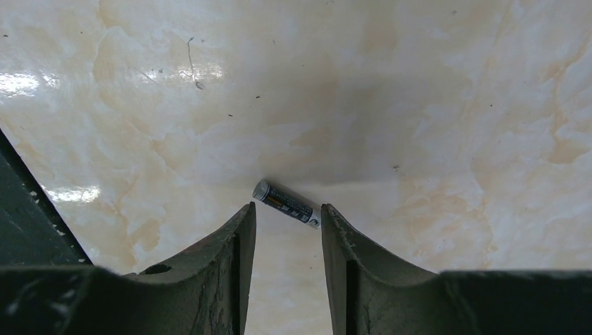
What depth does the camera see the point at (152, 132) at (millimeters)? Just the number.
140
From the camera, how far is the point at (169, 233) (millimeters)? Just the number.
180
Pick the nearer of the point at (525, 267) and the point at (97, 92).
point at (97, 92)
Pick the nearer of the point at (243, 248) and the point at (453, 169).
point at (243, 248)
